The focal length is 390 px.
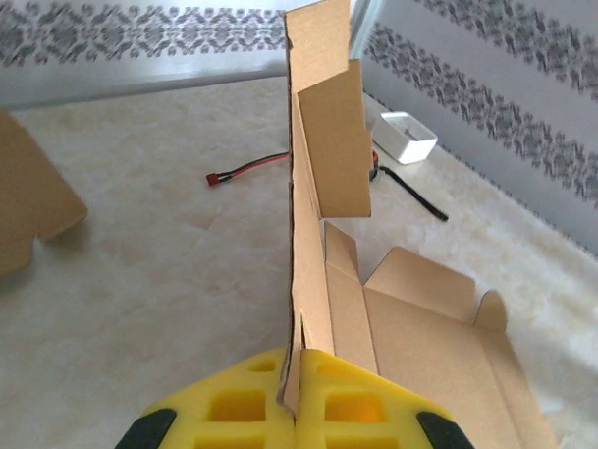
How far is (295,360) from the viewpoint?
8.2cm

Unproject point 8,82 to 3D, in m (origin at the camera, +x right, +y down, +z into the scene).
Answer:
(-0.350, -0.171, 0.456)

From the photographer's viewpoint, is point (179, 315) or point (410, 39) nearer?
point (179, 315)

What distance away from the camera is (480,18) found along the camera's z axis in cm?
67.6

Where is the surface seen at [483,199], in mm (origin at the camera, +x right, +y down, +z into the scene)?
(301, -40, 631)

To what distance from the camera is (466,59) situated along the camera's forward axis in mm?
714

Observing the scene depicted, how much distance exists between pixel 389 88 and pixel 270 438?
870 mm

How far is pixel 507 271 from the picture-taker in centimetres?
51.5

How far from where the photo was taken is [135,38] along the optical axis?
0.53 m

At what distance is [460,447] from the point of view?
0.06 m

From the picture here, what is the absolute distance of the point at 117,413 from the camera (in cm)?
26.5

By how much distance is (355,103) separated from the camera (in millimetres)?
248

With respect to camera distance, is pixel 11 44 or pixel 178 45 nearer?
pixel 11 44

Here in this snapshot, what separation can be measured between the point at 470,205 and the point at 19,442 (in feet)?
1.98

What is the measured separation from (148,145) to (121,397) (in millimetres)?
308

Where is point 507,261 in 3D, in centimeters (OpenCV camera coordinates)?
(28.5, 5.1, 53.0)

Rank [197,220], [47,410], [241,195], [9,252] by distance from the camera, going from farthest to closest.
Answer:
1. [241,195]
2. [197,220]
3. [9,252]
4. [47,410]

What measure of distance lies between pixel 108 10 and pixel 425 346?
540 millimetres

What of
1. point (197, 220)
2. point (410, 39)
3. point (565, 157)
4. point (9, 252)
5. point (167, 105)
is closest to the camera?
point (9, 252)

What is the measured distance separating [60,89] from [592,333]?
74.7 cm

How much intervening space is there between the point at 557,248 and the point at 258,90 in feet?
1.78

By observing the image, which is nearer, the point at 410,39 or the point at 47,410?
the point at 47,410

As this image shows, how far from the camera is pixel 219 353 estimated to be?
0.32 metres
